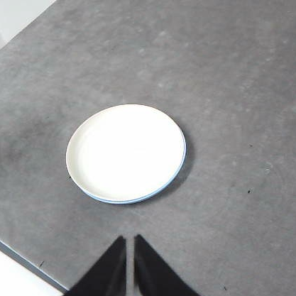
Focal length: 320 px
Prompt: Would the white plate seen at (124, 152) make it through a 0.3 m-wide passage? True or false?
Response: true

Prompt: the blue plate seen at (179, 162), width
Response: roughly 0.197 m

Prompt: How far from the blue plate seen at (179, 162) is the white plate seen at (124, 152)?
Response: roughly 0.106 m

